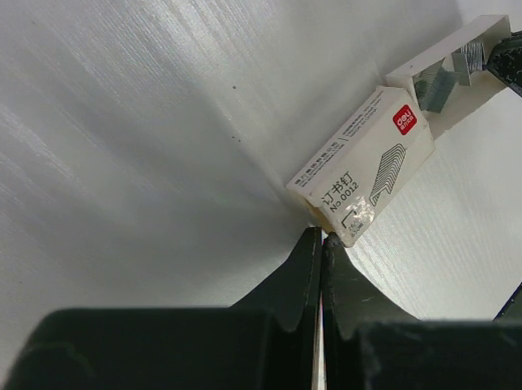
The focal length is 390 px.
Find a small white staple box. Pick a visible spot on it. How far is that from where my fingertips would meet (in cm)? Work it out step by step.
Where the fingertips would meet: pixel (320, 242), depth ≈ 14.9 cm
Small white staple box: pixel (349, 181), depth ≈ 13.2 cm
Ahead = object depth − fingertip depth = 13.2 − 14.9 = -1.7 cm
Right of the fingertips ≈ 1.0 cm
Down from the fingertips ≈ -2.3 cm
Total distance = √(ahead² + right² + down²) = √((-1.7)² + 1.0² + (-2.3)²) = 3.0 cm
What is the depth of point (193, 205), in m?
0.120
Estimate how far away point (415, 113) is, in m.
0.140
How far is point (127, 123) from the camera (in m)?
0.104
